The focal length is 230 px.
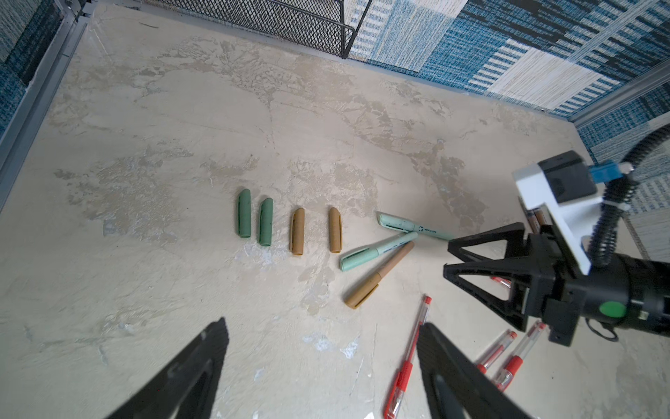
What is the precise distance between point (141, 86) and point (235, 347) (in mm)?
337

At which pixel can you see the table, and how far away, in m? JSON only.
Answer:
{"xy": [145, 145], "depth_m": 0.294}

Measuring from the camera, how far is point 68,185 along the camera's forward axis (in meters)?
0.254

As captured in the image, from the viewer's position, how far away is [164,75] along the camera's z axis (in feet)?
1.106

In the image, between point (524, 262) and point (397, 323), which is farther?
point (397, 323)

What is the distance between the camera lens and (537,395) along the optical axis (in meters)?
0.332

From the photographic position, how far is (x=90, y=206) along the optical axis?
0.832ft

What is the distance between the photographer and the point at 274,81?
39.3cm

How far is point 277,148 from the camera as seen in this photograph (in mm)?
348

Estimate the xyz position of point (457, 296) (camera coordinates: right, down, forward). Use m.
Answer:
(0.203, 0.132, 0.350)

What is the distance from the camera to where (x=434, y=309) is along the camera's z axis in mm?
332

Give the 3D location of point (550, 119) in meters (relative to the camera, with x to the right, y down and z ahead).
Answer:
(0.625, -0.212, 0.639)

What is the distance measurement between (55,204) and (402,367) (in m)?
0.424

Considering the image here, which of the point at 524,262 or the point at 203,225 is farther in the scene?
the point at 203,225

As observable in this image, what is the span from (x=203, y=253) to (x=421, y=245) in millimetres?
306

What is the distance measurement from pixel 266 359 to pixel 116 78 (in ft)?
1.263

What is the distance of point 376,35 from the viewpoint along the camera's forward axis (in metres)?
0.466
